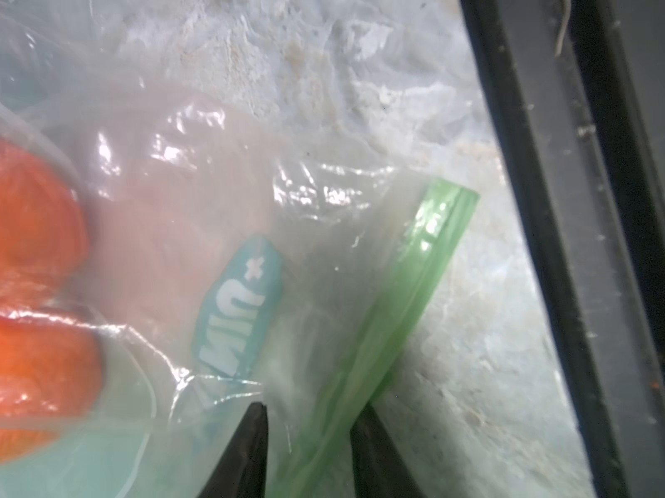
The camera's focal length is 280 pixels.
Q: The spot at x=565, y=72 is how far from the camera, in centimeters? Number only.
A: 7.5
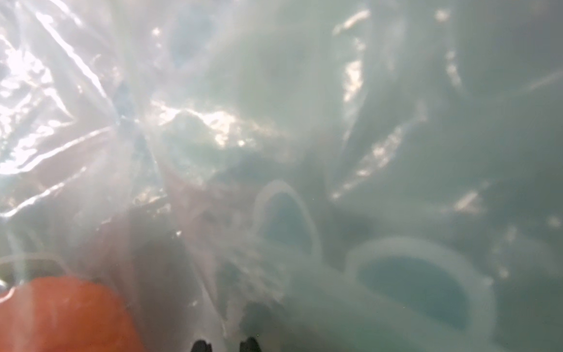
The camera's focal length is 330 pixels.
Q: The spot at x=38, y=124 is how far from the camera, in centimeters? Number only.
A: 8.4
